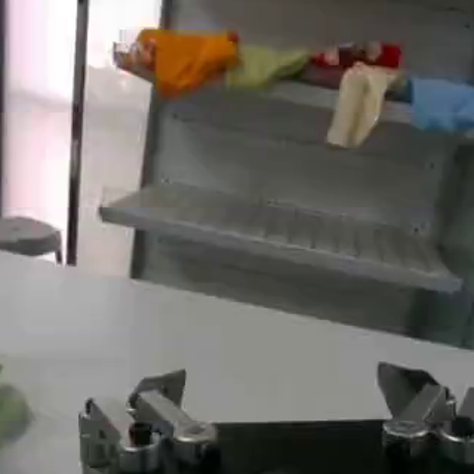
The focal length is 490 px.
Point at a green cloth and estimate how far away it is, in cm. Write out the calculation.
Pixel: (265, 64)
Edges: (234, 65), (298, 71)
Size in the image = sqrt((298 - 234)**2 + (71 - 65)**2) = 64 px
Physical size ~ 14.4 cm
Depth = focal length * physical size / size in the image = 490 * 14.4 / 64 = 110.2 cm
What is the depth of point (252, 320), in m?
0.62
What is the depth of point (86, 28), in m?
1.01
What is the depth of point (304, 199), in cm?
150.6
